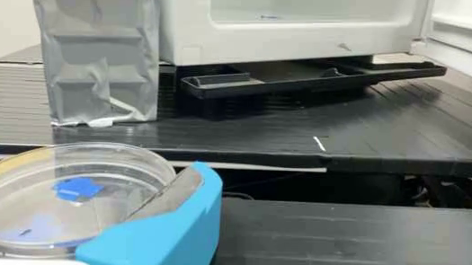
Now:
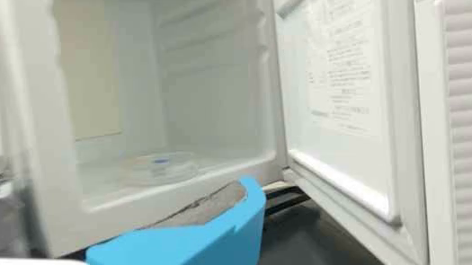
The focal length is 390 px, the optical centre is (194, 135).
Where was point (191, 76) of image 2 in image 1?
out of view
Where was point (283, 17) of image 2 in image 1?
out of view
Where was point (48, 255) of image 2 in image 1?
[171, 60]
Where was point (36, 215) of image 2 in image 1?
[165, 17]
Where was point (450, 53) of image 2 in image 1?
out of view
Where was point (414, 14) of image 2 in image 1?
out of view
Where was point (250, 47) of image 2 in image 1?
out of view
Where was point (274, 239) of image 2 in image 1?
[394, 102]
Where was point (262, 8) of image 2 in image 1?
out of view
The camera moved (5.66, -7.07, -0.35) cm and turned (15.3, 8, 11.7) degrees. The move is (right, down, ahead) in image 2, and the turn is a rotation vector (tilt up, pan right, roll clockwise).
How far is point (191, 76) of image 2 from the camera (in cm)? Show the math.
Match in image 1: out of view, so can't triangulate
Depth by eye ≈ 65.3 cm
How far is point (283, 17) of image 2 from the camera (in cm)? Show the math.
Match in image 1: out of view, so can't triangulate
Depth by eye ≈ 45.8 cm
